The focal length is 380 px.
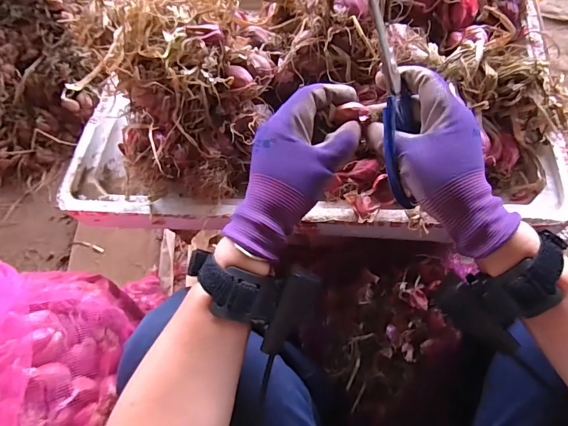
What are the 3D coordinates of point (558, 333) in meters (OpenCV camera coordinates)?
(0.198, 0.087, 0.253)

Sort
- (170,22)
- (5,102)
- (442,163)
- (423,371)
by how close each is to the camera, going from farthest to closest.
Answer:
(5,102) > (423,371) > (170,22) > (442,163)

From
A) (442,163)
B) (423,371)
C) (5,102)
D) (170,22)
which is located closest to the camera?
(442,163)

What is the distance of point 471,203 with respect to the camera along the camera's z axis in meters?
0.26

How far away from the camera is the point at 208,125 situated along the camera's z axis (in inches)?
15.87

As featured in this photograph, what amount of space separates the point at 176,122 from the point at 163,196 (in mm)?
95

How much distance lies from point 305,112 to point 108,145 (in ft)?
0.99

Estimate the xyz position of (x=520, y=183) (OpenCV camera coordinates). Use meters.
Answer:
(0.271, -0.034, 0.397)

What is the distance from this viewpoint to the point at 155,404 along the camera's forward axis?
0.28m

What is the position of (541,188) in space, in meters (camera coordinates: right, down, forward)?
(0.288, -0.027, 0.383)

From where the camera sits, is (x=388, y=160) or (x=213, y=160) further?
(x=213, y=160)

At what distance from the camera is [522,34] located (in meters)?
0.45

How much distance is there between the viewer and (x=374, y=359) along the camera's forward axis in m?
0.50

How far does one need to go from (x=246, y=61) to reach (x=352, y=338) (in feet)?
1.25

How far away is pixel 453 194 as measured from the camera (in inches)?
10.18

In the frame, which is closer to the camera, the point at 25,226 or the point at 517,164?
the point at 517,164

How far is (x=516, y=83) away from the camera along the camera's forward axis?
0.36 meters

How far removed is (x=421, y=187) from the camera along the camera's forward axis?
0.885 ft

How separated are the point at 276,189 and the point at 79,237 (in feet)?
2.55

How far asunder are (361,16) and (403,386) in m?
0.47

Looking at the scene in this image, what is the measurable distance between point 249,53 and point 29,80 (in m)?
0.87

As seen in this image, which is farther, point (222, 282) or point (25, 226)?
point (25, 226)

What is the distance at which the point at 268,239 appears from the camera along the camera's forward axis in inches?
11.38
